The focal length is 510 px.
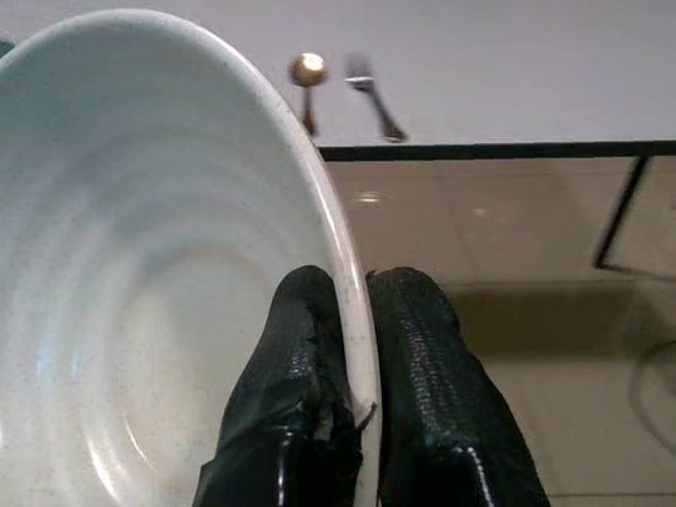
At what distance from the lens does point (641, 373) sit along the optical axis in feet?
3.344

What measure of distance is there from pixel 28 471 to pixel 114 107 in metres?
0.100

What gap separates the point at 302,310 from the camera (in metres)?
0.073

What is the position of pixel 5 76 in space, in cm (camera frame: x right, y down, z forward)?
(-7.9, -4.2, 11.6)

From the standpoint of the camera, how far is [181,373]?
13.0cm

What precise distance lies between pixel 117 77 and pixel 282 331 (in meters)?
0.077

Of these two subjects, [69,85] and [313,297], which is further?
[69,85]

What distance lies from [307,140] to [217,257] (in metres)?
0.060

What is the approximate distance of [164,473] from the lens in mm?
128

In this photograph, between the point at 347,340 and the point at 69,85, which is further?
the point at 69,85

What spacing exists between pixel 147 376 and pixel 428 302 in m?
0.092

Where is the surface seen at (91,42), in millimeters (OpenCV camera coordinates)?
(-52, -44, 104)

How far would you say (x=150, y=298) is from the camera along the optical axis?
0.138 m

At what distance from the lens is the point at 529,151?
424 millimetres

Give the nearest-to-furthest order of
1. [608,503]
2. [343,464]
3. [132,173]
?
[343,464] < [132,173] < [608,503]

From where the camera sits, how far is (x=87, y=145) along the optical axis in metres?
0.129

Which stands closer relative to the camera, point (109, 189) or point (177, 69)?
point (177, 69)

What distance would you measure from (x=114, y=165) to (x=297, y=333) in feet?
0.294

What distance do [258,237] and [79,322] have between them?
6.7 cm

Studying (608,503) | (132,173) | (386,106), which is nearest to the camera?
(132,173)

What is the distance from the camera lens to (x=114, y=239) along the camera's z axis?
0.140 meters

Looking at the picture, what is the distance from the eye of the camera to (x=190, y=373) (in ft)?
0.422

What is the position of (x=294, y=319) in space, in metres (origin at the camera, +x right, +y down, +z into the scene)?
(-0.006, 0.009, 0.072)
